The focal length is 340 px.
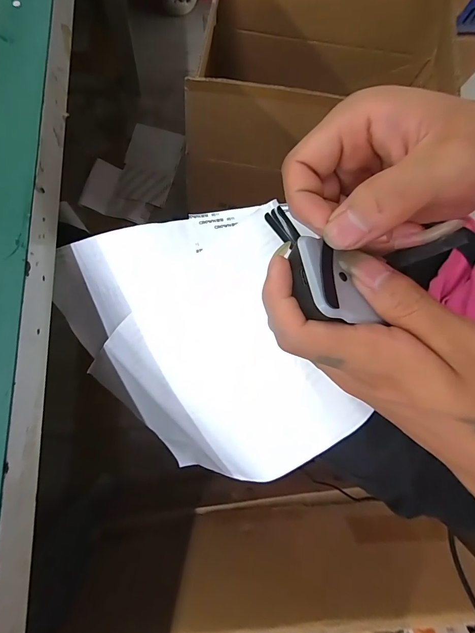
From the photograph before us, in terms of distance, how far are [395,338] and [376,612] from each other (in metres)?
0.50

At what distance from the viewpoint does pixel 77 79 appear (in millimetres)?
880

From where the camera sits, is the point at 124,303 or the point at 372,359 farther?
the point at 124,303

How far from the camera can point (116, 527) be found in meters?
0.61

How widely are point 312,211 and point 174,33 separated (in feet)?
4.74

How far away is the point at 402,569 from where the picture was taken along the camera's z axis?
55.7 cm

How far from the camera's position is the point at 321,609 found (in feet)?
1.67

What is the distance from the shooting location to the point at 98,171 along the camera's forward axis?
3.092ft

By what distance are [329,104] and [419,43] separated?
42.2 cm

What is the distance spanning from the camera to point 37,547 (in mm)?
552

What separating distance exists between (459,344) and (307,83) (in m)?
0.86

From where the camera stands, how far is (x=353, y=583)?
0.54 meters

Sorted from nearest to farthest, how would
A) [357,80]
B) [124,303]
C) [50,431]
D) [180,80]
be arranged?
[124,303], [357,80], [50,431], [180,80]

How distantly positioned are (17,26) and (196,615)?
0.69 meters

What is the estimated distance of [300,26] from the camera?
65.2 centimetres

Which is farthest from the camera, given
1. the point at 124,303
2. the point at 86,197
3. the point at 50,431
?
the point at 86,197

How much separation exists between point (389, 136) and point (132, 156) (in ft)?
3.31

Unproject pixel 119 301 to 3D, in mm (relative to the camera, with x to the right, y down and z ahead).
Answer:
(-101, -16, 275)

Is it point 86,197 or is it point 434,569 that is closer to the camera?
point 434,569

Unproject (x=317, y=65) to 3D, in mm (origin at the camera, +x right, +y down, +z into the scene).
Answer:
(185, -600, 737)

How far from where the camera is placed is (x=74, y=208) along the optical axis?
922 millimetres

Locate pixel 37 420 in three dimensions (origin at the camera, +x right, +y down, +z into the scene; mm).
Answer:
(-140, 68, 234)

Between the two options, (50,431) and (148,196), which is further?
(148,196)
